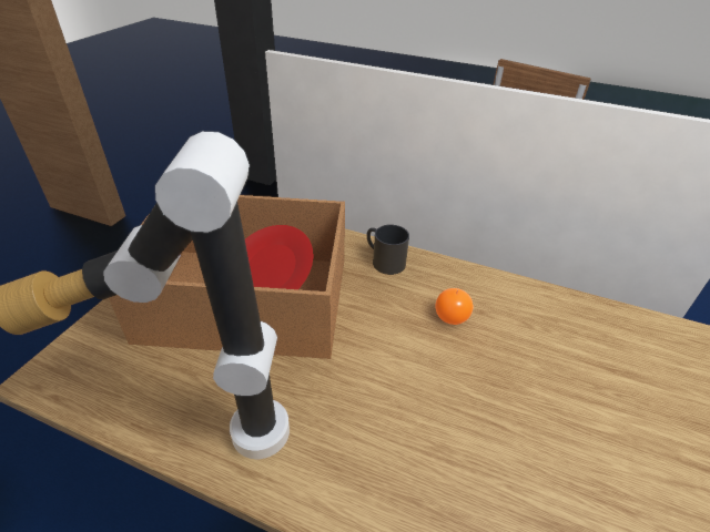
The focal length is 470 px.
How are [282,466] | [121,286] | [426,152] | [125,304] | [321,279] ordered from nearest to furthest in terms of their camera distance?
[121,286] < [282,466] < [125,304] < [321,279] < [426,152]

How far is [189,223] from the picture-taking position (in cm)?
46.5

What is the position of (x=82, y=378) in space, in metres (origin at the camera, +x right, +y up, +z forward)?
(-0.499, -0.206, 0.860)

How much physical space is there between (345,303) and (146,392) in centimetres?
42.5

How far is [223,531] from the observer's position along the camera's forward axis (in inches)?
54.76

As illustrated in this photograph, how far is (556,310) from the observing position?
1.028 meters

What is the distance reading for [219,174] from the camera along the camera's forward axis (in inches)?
17.35

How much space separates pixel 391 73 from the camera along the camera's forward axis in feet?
4.095

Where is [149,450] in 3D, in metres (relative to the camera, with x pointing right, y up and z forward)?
(-0.332, -0.298, 0.758)

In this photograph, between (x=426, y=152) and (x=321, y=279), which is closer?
(x=321, y=279)

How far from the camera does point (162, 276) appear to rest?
606mm

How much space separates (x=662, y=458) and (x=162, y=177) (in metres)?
0.859

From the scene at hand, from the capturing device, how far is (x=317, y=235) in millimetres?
1084

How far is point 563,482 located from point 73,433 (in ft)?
2.633

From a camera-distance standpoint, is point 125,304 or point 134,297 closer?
point 134,297

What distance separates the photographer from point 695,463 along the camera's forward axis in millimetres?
765

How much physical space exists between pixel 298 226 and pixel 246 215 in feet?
0.392
